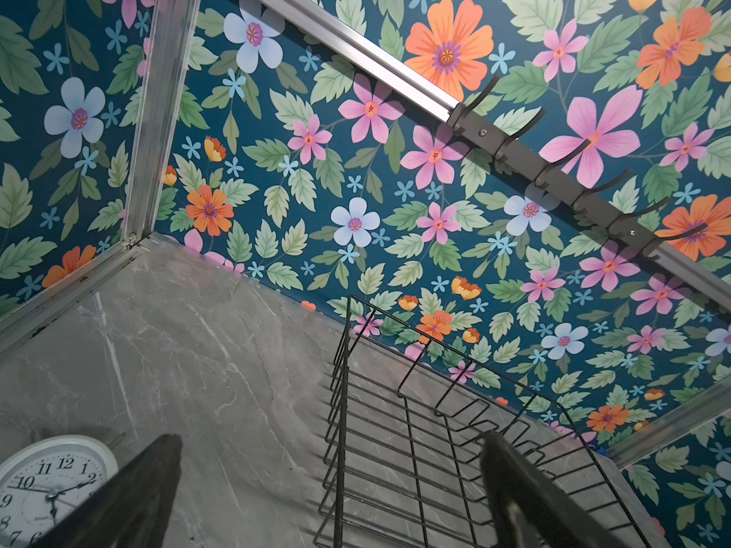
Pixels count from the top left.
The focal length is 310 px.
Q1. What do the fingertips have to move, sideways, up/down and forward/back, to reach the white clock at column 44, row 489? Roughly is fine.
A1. Head 21 centimetres to the left, 14 centimetres down and 8 centimetres forward.

